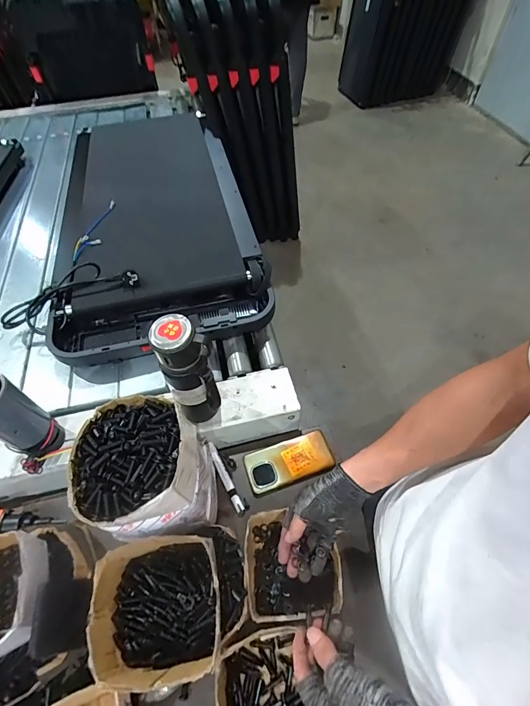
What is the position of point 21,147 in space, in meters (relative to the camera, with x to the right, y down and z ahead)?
(-0.830, -0.699, 1.190)

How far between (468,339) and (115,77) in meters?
1.951

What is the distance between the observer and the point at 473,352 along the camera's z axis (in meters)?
1.695

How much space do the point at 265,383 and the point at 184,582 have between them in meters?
0.362

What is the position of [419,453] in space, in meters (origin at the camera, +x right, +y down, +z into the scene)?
(0.197, 0.129, 0.450)

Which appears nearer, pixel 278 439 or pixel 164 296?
pixel 278 439

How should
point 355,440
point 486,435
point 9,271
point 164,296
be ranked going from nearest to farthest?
1. point 486,435
2. point 164,296
3. point 9,271
4. point 355,440

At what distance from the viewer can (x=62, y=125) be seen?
1355mm

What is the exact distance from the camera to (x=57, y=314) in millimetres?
741

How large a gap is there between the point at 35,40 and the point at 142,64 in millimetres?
369

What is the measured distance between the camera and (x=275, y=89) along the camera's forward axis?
132.9 cm

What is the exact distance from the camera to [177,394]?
1.879ft

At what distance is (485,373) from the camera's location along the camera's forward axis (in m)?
0.409

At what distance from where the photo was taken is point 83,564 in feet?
1.761

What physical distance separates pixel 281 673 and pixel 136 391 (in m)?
0.525

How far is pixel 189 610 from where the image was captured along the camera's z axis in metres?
0.468

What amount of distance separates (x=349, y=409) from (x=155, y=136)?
1261mm

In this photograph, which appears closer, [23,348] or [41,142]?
[23,348]

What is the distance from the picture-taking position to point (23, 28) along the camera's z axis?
48.60 inches

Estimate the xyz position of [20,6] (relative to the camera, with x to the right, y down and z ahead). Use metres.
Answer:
(-0.820, -1.163, 1.171)

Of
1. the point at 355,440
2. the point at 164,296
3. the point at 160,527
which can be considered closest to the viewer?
the point at 160,527

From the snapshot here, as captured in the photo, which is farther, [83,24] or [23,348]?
[83,24]

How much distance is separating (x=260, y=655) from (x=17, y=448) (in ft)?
1.647
